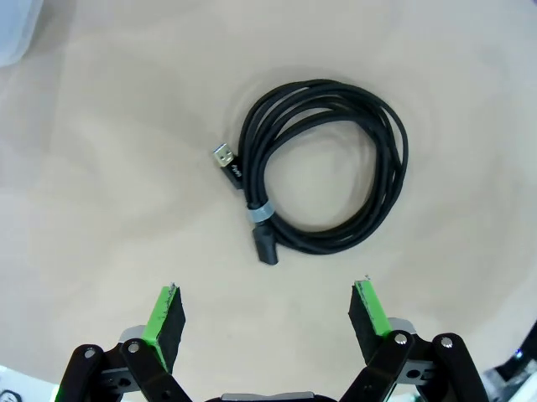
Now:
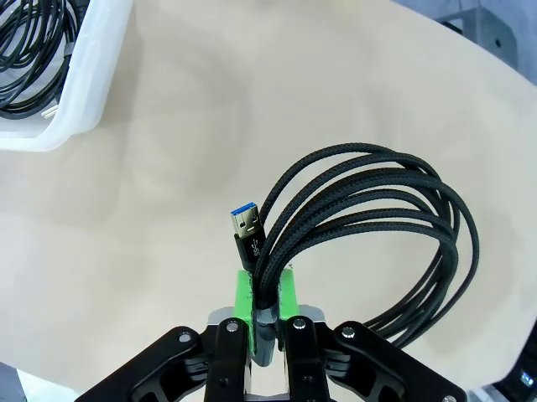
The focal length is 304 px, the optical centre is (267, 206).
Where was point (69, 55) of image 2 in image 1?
out of view
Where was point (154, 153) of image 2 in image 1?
[92, 85]
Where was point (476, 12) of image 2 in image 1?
out of view
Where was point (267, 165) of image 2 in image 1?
[247, 96]
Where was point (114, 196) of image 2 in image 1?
[45, 146]
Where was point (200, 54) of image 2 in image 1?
out of view
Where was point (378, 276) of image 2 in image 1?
[391, 251]
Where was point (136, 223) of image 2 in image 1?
[72, 180]
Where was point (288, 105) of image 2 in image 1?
[279, 15]
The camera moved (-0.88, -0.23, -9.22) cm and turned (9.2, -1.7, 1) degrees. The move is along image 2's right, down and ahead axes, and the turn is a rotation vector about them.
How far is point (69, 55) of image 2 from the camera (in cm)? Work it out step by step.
Same point in image 1: out of view, so can't triangulate
Depth ≈ 22.6 cm
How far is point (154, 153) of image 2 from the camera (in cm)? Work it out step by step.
Same point in image 1: (92, 85)
Lens distortion: too large to triangulate
Depth ≈ 29.3 cm
